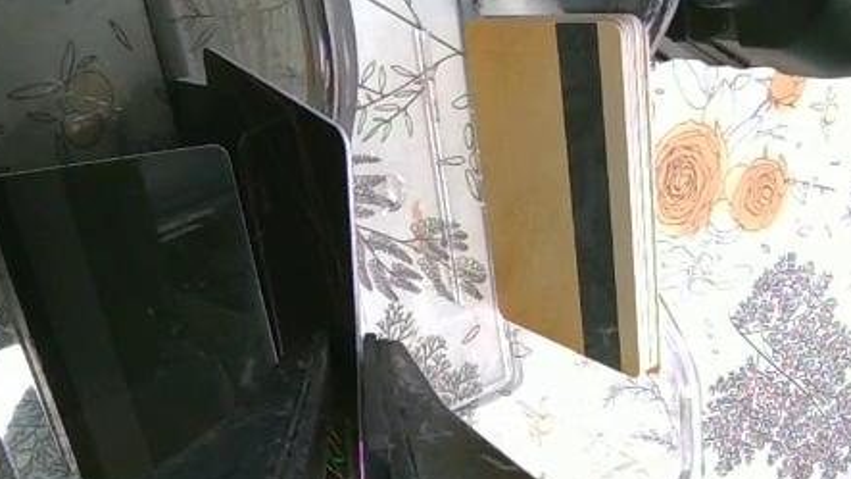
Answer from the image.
please estimate depth for the thin tan credit card at pixel (x=558, y=149)

Roughly 8 in.

What's the real length of the thin tan credit card at pixel (x=558, y=149), longest dimension?

It's about 3 in long.

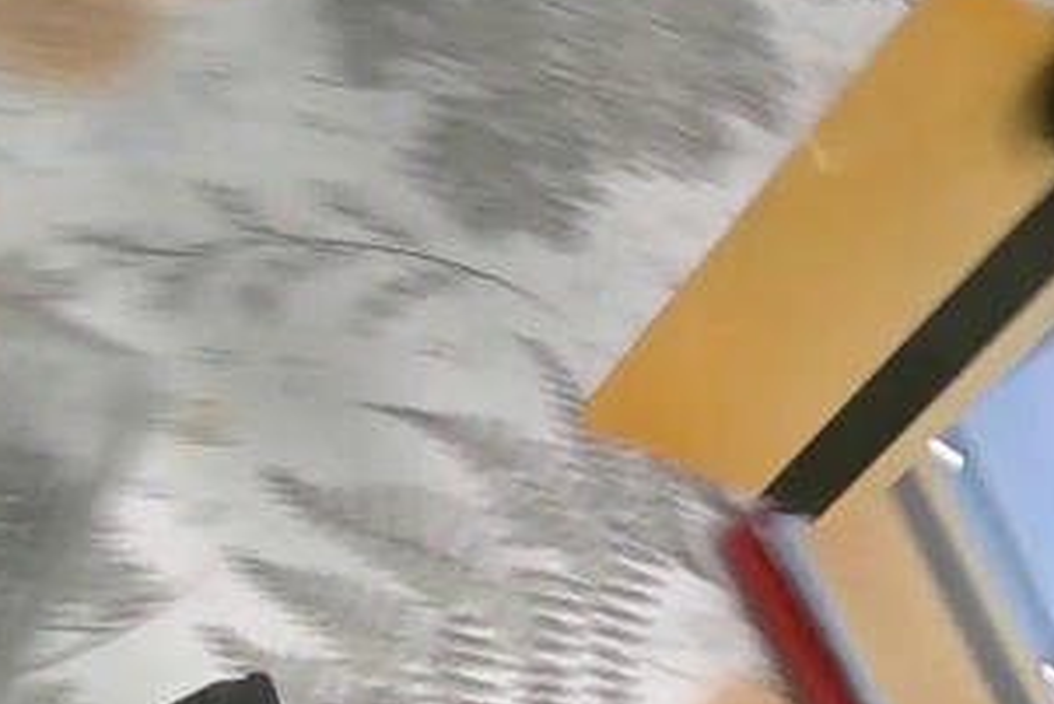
please estimate depth for the thin tan credit card at pixel (x=926, y=236)

Roughly 8 in.

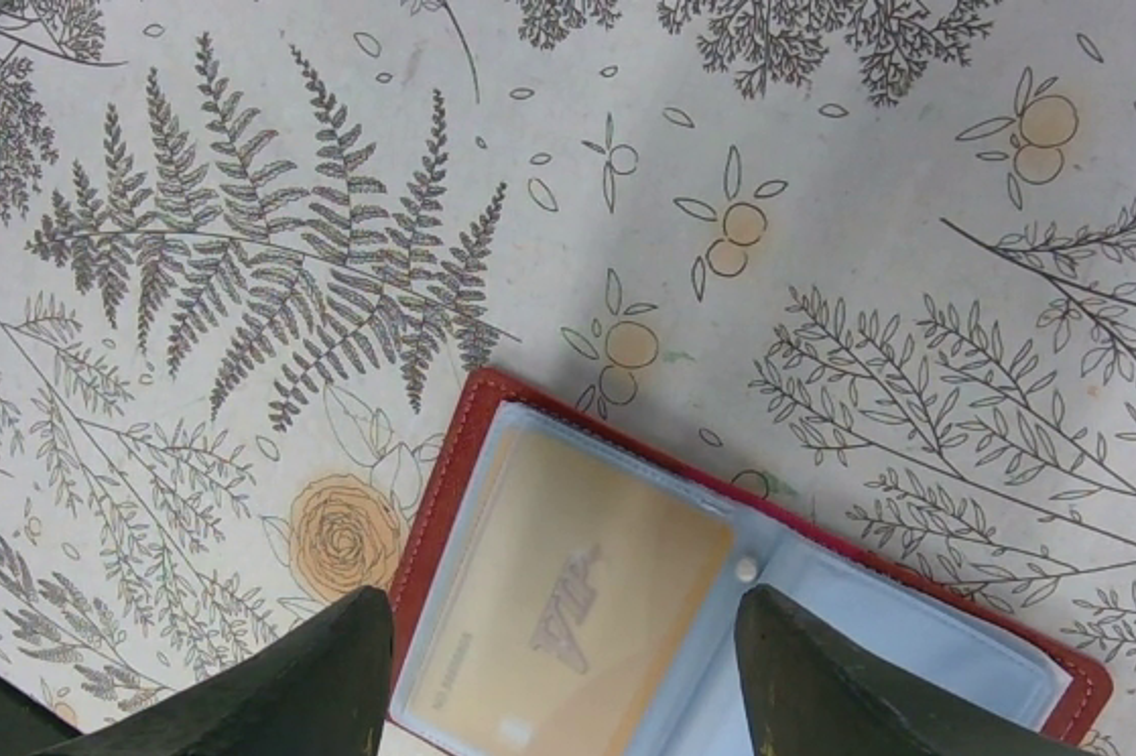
please estimate depth for the tan credit card at pixel (x=592, y=563)

Roughly 8 in.

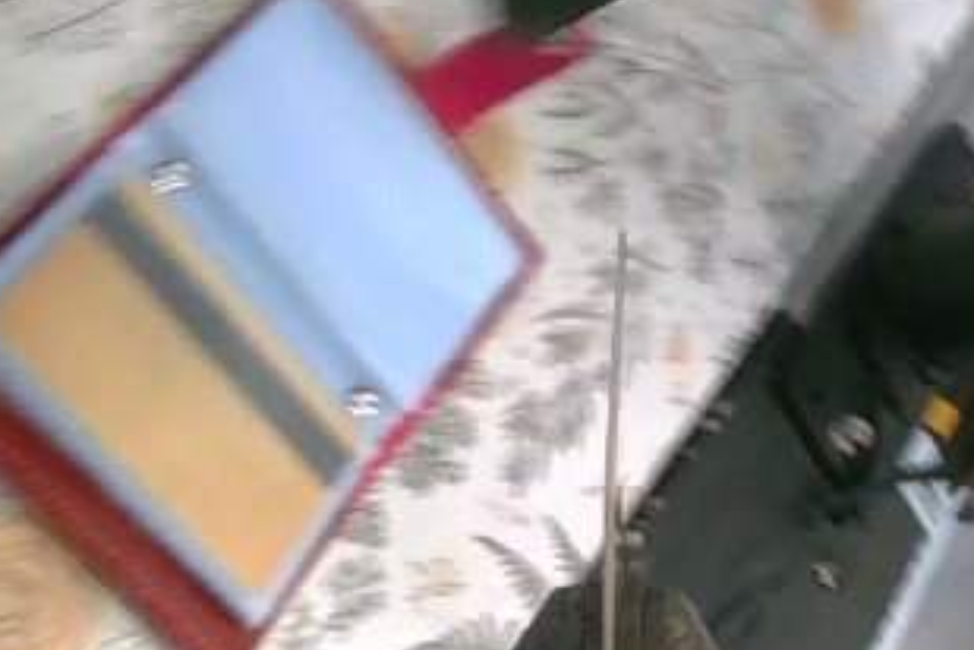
please estimate depth for the card holder at pixel (x=200, y=339)

Roughly 12 in.

